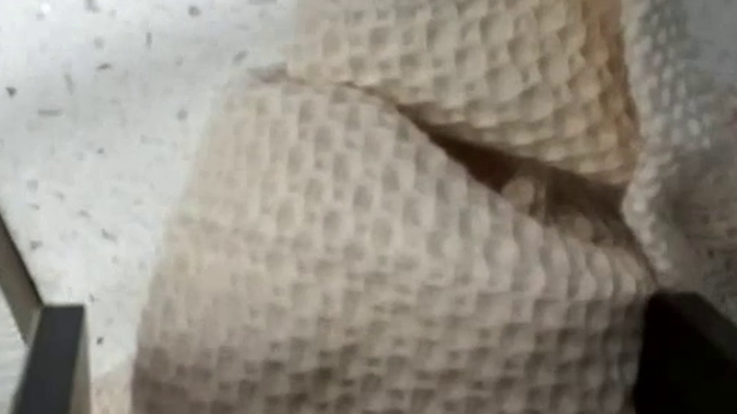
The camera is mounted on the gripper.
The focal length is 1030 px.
**Question:** Say the depth of the spot at pixel <694, 227>. Give it in cm. Number only.
**Answer:** 17.8

**Question:** Where along the depth axis is the cloth seen at <375, 265>, counting from the camera in cm? Number only.
**Answer:** 15.3

**Question:** At what distance from the camera does the spot at pixel <213, 40> appear in cm? Number only.
**Answer:** 19.6

